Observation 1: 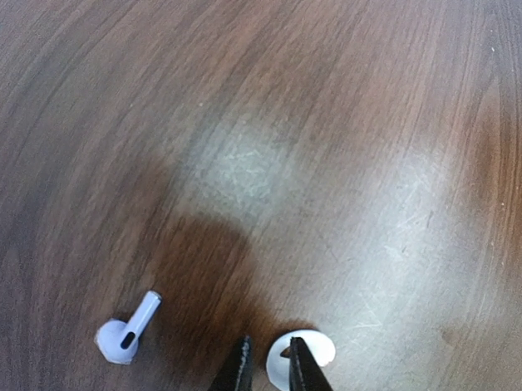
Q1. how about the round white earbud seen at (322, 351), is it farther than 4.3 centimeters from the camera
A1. yes

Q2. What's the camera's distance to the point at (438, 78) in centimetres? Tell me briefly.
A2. 12.5 centimeters, roughly.

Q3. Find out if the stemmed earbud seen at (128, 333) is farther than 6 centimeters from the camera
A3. yes

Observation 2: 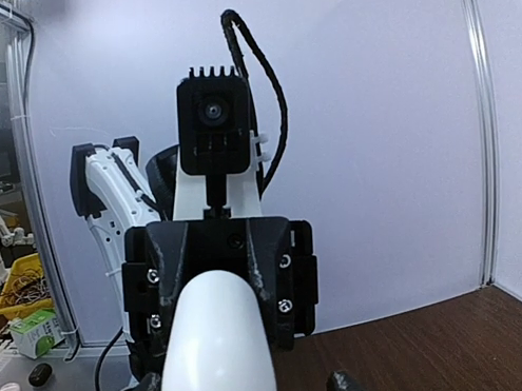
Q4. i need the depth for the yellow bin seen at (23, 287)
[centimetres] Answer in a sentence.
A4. I'd say 85.5 centimeters.

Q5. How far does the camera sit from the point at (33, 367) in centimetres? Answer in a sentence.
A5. The point at (33, 367) sits about 60.1 centimeters away.

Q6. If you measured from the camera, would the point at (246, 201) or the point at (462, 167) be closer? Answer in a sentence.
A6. That's the point at (246, 201).

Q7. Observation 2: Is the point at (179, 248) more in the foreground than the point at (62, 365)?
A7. yes

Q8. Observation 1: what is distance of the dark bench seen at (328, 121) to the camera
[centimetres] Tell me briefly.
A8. About 11.3 centimeters.

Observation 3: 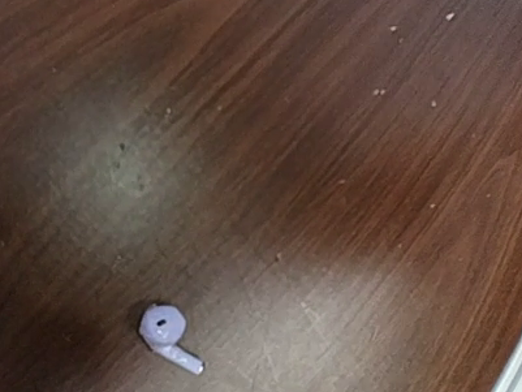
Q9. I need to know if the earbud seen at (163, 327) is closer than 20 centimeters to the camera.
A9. yes

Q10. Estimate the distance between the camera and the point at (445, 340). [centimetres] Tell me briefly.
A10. About 22.1 centimeters from the camera.

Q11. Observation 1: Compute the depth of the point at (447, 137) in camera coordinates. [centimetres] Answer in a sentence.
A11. It's roughly 12.1 centimeters from the lens.

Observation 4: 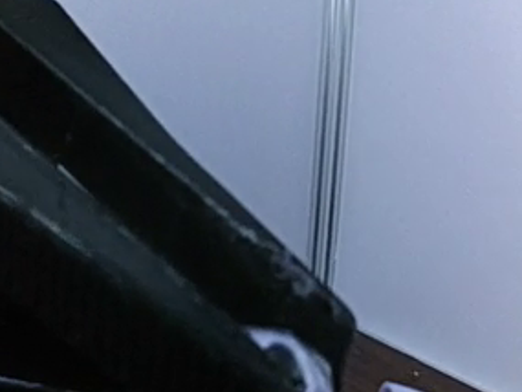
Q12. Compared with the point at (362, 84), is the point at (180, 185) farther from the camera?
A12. no

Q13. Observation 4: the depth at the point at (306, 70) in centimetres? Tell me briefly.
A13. Looks like 87.5 centimeters.

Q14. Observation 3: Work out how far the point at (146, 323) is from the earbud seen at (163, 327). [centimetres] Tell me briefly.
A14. About 0.7 centimeters.

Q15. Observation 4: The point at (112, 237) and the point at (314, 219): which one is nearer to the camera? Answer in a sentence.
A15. The point at (112, 237) is in front.

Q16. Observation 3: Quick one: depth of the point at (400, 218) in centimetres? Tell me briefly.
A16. Close to 21.9 centimeters.

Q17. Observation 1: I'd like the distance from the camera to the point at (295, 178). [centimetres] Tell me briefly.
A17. Estimated at 10.9 centimeters.

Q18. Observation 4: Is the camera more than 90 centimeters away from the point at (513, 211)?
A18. no

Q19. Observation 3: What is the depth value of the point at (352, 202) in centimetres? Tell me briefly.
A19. Somewhere near 20.9 centimeters.

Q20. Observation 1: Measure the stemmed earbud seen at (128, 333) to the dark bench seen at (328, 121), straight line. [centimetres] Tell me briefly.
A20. Roughly 11.4 centimeters.

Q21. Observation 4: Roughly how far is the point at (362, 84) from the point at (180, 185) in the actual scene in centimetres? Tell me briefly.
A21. Somewhere around 82.3 centimeters.

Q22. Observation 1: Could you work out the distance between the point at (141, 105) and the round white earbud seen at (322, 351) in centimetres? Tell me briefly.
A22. ~12.3 centimeters

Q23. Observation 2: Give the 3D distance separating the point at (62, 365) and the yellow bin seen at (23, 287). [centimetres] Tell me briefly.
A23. About 36.8 centimeters apart.

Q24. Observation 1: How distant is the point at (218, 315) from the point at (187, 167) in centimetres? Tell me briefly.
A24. Roughly 5.8 centimeters in a straight line.

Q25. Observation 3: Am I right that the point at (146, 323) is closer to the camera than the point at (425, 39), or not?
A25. yes

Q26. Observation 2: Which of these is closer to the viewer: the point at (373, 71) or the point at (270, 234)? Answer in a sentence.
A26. That's the point at (270, 234).

